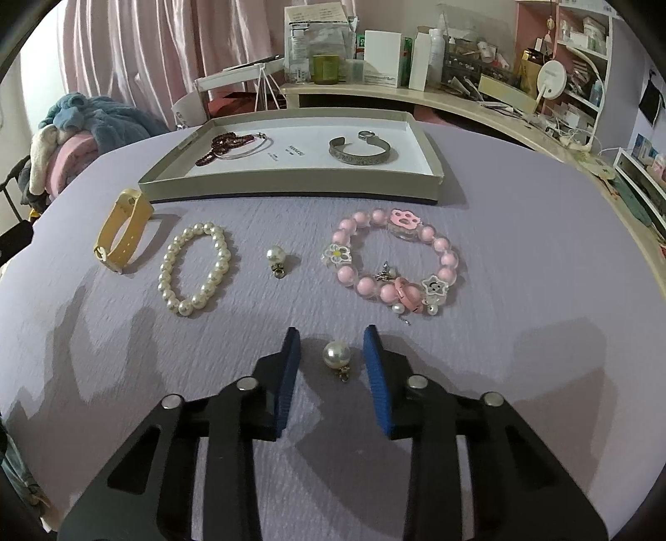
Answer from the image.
Q: What's the length of the vector from the pearl earring at (336, 356) to the table at (520, 259)? Reply in plain English.
A: About 0.161 m.
Q: I need to know: is the tray at (291, 184) over 0.4 m from the camera? (yes/no)
A: No
Q: Looking at this photo, what's the depth of the pearl earring at (336, 356)? Reply in plain English.
A: Roughly 0.119 m.
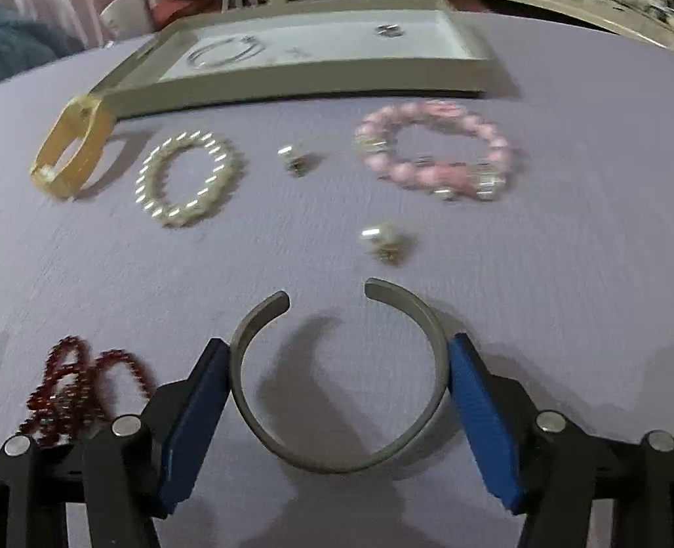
Q: What's the length of the vector from the grey tray at (288, 94) to the surface at (130, 390)? Reply in plain English.
A: About 0.208 m.
Q: I need to know: is the surface at (602, 95) over 0.43 m from the camera? (yes/no)
A: No
Q: Looking at this photo, what's the depth of the surface at (500, 190)? Reply in plain English.
A: Roughly 0.184 m.
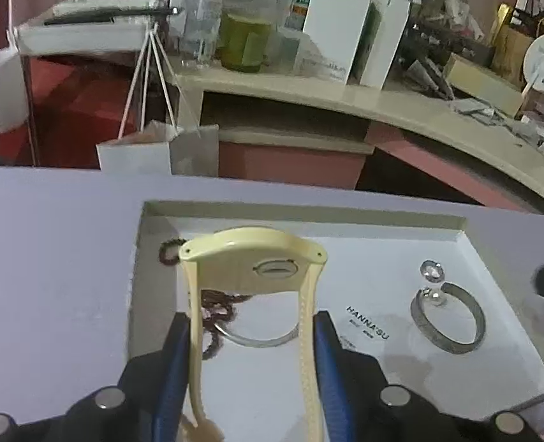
Q: What's the length of the vector from the cream watch at (254, 270) to the surface at (255, 236)? Reply in plain English.
A: About 0.014 m.
Q: I need to know: is the surface at (255, 236) over 0.3 m from the camera? (yes/no)
A: No
Q: Looking at this photo, what's the depth of the surface at (309, 282)? Reply in plain English.
A: Roughly 0.128 m.
